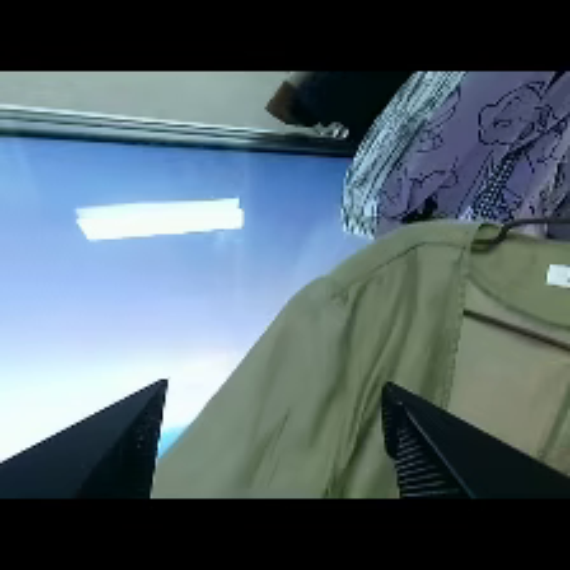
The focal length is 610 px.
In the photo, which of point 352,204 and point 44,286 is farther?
point 352,204

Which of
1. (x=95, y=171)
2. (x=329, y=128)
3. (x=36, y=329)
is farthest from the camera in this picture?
(x=329, y=128)

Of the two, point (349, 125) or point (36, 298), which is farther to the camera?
point (349, 125)

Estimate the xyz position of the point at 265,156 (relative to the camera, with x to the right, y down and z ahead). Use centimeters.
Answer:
(0.0, -24.1, 106.0)

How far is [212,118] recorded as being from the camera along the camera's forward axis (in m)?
1.125

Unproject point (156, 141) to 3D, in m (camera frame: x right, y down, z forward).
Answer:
(-0.176, -0.249, 0.987)

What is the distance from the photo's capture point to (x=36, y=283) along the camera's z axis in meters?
0.649

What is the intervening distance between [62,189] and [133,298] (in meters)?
0.201

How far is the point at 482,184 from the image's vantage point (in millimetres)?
910

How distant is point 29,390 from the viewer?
0.556 meters

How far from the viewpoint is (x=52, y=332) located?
2.000 feet

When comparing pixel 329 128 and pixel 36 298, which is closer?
pixel 36 298

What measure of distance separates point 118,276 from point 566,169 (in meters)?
0.706

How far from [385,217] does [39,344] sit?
574mm

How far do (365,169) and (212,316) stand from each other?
410 mm

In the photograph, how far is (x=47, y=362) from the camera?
22.91 inches

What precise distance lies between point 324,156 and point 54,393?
2.439ft

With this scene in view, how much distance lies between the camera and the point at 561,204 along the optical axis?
1.089 m

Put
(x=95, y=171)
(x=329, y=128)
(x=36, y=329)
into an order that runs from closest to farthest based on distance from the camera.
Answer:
1. (x=36, y=329)
2. (x=95, y=171)
3. (x=329, y=128)

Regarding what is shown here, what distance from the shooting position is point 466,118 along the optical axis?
0.848m

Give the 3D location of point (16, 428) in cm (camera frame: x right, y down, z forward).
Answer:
(-21.5, 11.5, 52.7)

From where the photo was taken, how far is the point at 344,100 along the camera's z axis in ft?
3.460

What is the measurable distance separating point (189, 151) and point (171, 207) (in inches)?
6.63
